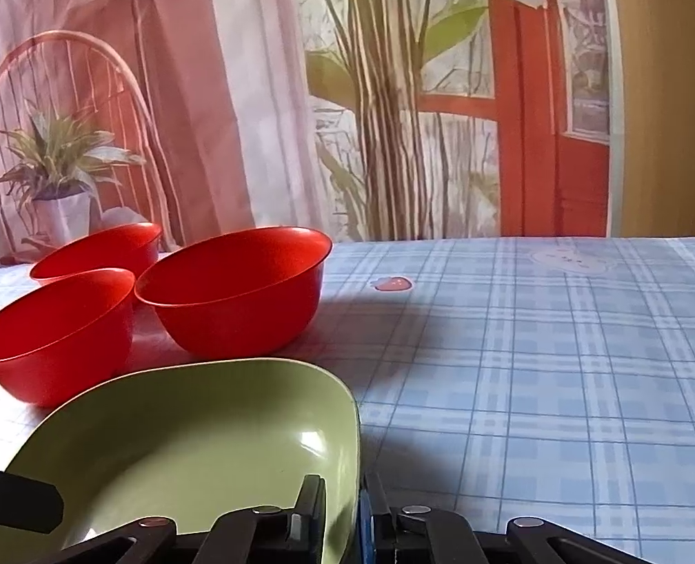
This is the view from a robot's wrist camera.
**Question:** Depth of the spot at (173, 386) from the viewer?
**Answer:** About 200mm from the camera.

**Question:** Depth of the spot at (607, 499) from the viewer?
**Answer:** About 163mm from the camera.

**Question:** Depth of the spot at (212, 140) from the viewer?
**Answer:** About 598mm from the camera.

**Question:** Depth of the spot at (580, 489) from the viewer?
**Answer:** About 170mm from the camera.

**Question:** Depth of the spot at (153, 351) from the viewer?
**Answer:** About 322mm from the camera.

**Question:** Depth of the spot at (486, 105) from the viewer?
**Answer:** About 467mm from the camera.

